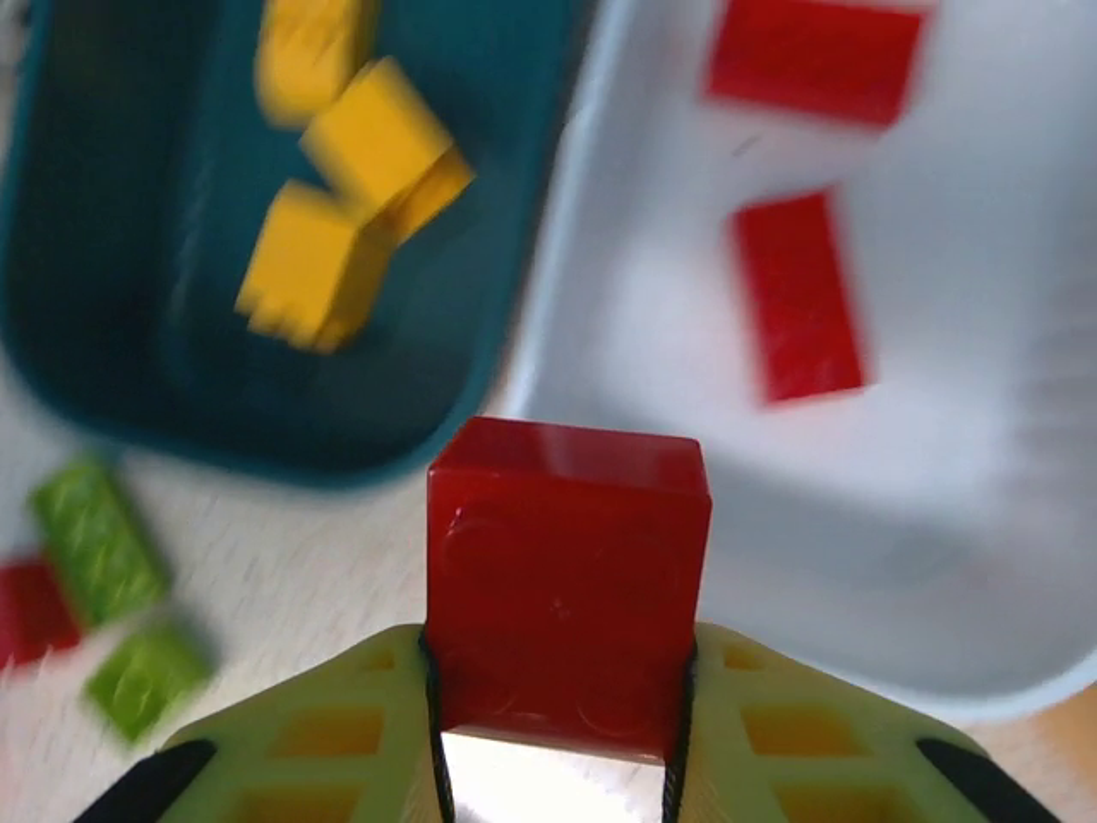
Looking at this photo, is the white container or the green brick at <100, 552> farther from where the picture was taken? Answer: The green brick is the more distant one.
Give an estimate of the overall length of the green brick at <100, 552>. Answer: Maybe 2.4 inches.
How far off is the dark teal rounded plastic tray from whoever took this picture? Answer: 9.7 inches.
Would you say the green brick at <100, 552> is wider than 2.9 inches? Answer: no
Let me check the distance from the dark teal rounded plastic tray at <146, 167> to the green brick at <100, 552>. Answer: I'd say 5.8 inches.
